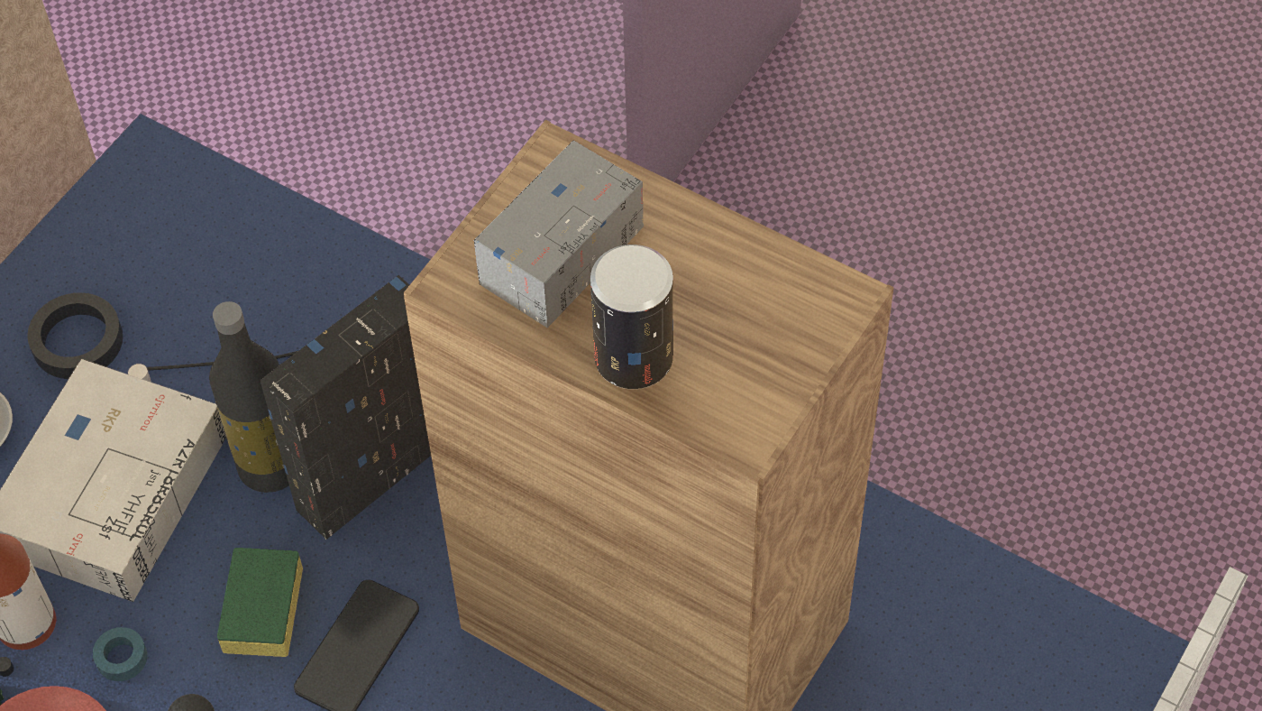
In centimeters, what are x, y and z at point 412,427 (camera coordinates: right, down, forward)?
(-24.2, 7.9, 254.8)

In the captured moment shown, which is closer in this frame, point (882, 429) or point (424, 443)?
point (424, 443)

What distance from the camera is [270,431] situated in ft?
8.21

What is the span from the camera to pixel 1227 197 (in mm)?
3867

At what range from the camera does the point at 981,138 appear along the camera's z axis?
3944 millimetres

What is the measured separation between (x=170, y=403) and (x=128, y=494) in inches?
4.77

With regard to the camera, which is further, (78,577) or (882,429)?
(882,429)

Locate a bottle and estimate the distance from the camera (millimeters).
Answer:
(245, 401), 2444 millimeters

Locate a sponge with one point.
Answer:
(260, 602)

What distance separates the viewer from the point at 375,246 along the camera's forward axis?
2.79m

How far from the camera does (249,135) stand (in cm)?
397.3

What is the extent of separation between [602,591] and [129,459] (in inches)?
25.02

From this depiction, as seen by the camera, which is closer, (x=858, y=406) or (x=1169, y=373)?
(x=858, y=406)

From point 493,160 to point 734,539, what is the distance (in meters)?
2.05

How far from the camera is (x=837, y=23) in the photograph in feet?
13.42

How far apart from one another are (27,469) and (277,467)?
0.898ft

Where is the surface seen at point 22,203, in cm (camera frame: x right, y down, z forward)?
(-79.3, -19.8, 300.6)

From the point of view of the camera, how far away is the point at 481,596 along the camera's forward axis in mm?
2400

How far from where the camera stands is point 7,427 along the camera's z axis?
2.63m
